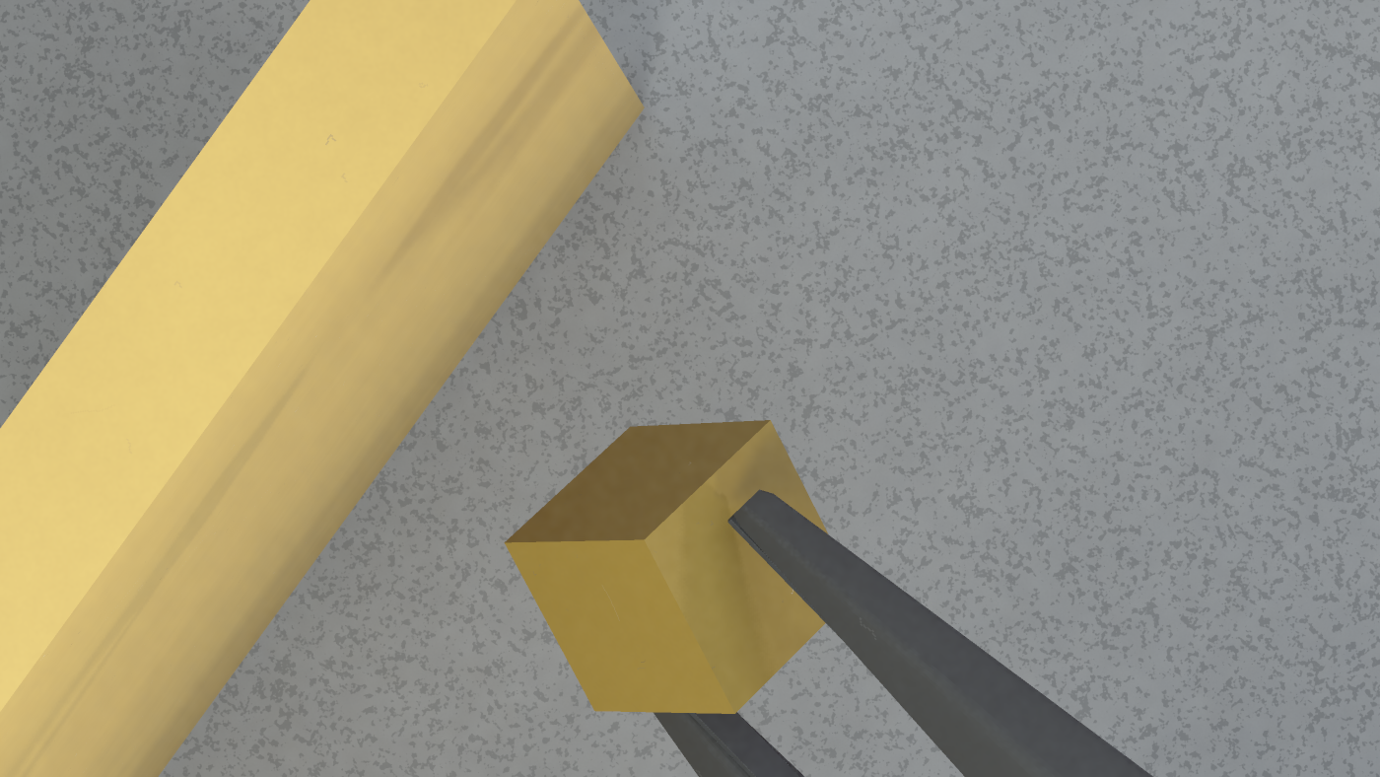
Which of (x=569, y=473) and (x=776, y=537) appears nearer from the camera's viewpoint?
(x=776, y=537)

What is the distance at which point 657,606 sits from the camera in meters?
0.666

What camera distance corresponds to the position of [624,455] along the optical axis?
68.9 cm

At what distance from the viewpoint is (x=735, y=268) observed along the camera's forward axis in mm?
1665

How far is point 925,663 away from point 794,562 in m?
0.023

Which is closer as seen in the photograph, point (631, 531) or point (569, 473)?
point (631, 531)

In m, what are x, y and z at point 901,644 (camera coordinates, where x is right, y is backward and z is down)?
(0.029, -0.655, 0.035)

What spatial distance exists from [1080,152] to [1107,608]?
0.528ft

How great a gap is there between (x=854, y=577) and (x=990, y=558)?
101.4 cm

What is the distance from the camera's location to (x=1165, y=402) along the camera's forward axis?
5.468ft

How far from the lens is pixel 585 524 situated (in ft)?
2.209

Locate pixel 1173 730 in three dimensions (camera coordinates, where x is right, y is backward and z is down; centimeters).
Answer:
(17.0, -167.2, 12.0)

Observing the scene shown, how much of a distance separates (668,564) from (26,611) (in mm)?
118

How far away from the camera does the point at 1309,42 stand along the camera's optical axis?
5.451ft

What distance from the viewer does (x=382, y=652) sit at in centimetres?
167.1

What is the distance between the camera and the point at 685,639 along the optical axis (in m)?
0.666

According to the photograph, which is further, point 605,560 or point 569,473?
point 569,473

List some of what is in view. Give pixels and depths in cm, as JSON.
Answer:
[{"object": "cube", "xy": [668, 569], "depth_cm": 66.2}]
